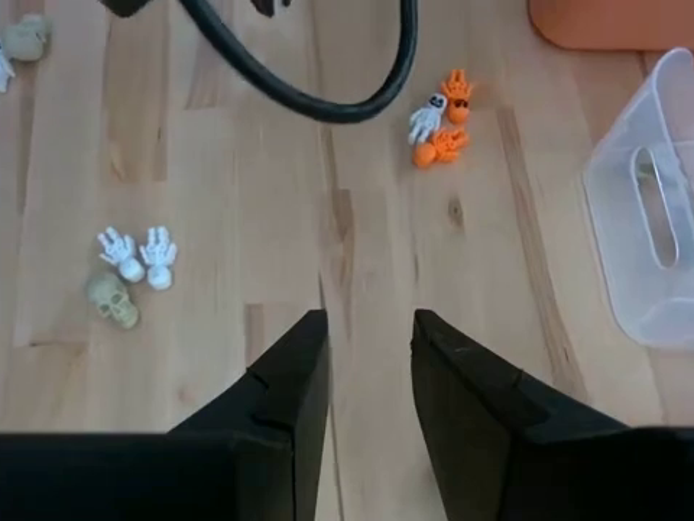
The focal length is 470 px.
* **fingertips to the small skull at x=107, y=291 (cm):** 19.5
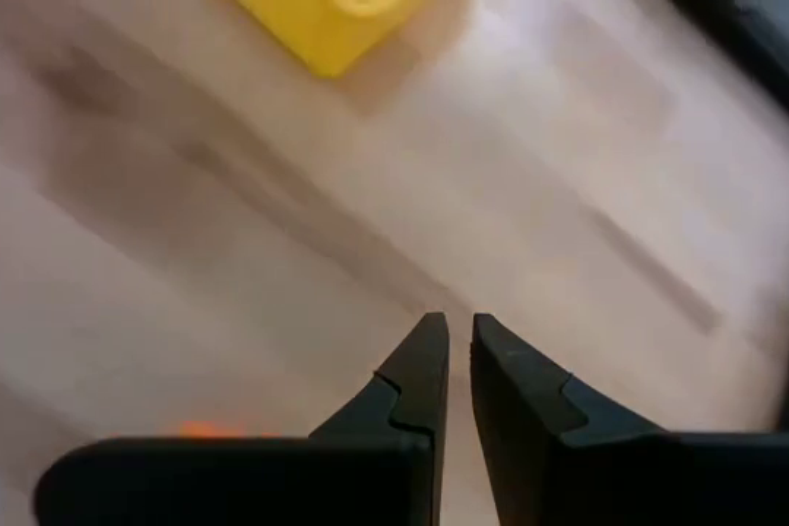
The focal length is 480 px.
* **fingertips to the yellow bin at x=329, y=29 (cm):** 10.1
